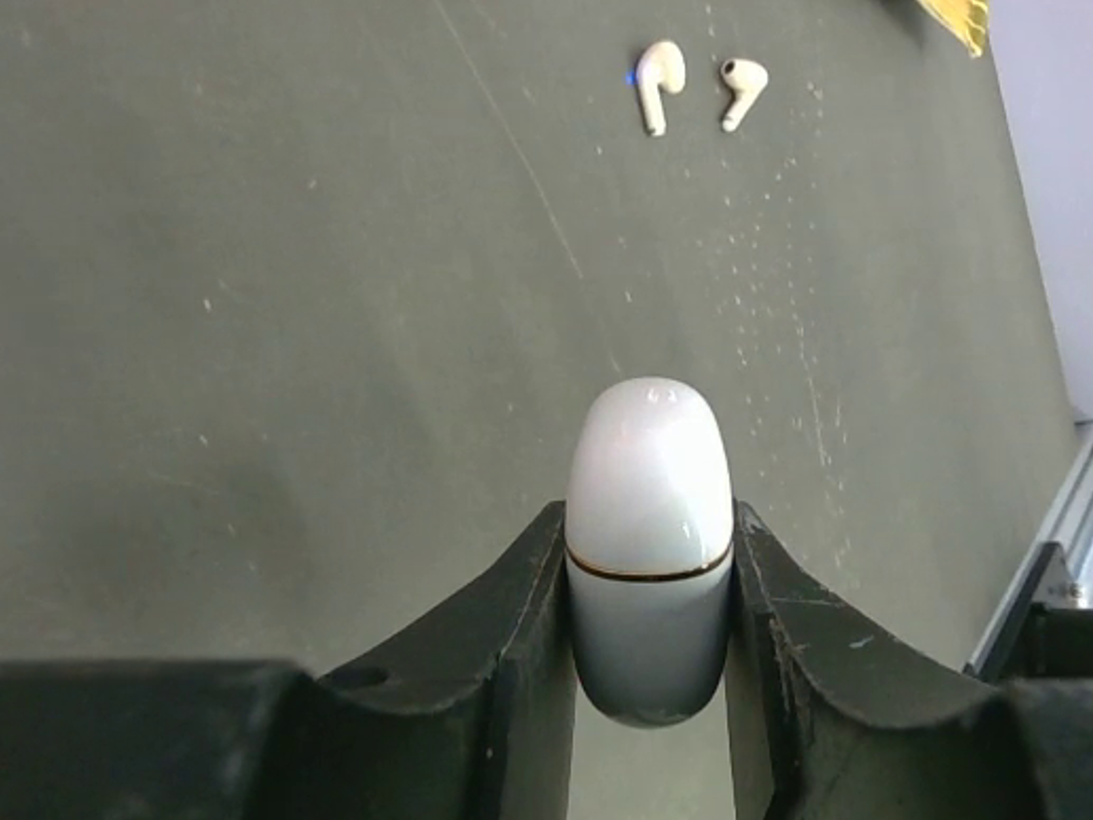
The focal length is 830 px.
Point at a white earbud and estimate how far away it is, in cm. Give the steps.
Position in the image: (660, 70)
Opposite edges: (661, 41), (661, 134)
Size in pixels = 134 - 41 = 93 px
Physical size: about 3.1 cm
Distance from the camera = focal length * physical size / size in pixels = 830 * 3.1 / 93 = 27.7 cm
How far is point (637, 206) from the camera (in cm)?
27.8
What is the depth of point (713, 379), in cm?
30.0
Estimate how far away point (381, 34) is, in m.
0.207
